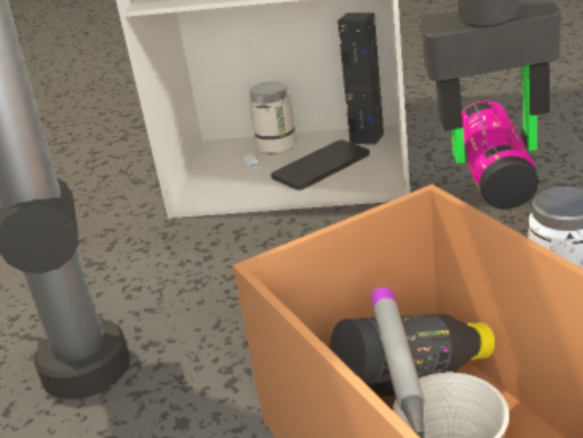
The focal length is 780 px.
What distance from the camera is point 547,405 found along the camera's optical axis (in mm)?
648

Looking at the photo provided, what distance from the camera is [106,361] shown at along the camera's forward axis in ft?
2.518

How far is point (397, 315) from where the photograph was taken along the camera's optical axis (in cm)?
59.1

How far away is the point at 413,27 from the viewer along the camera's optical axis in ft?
5.482

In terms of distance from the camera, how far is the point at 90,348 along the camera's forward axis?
2.534ft

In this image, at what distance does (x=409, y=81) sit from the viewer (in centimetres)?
139.7

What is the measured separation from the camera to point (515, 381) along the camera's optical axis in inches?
26.71

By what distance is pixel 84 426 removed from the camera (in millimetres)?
740

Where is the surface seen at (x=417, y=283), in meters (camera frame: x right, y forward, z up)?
(0.119, 0.731, -0.061)

